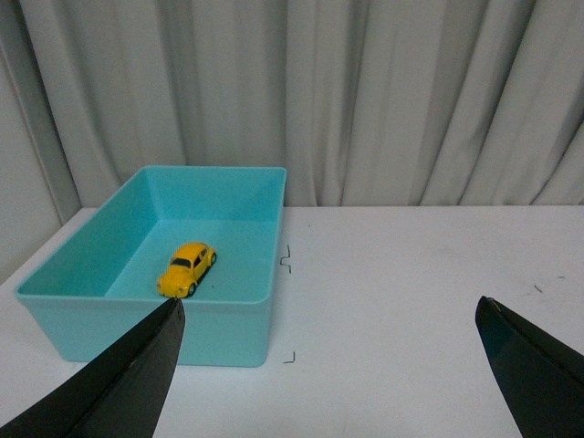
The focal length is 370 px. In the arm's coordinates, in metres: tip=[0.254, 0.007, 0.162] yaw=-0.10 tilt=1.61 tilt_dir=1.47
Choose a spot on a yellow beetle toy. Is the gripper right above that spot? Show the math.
Yellow beetle toy: pixel (187, 268)
Spot straight below the gripper: below the image
Offset right in the image ≈ -0.133 m
Offset up in the image ≈ 0.293 m
Image right, in the arm's axes = (cos(yaw), sin(yaw)) = (cos(-0.10), sin(-0.10)) = (0.995, -0.100)
Image up, in the arm's axes = (-sin(yaw), cos(yaw)) = (0.100, 0.995)
Move = offset right × image right + offset up × image up = -0.133 × (0.995, -0.100) + 0.293 × (0.100, 0.995) = (-0.103, 0.305) m
Goal = tip + move = (0.254, 0.007) + (-0.103, 0.305) = (0.151, 0.312) m
Distance to move = √((-0.103)² + 0.305²) = 0.322 m
Lined up (within 0.02 m)? 0.322 ≥ 0.02, so no
